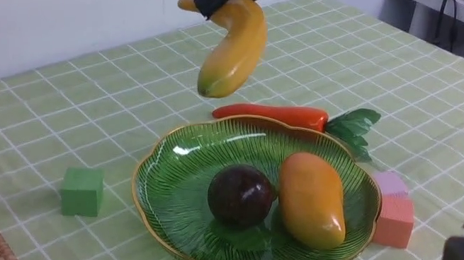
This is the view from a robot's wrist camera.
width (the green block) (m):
0.04
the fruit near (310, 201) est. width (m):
0.06
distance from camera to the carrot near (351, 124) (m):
0.73
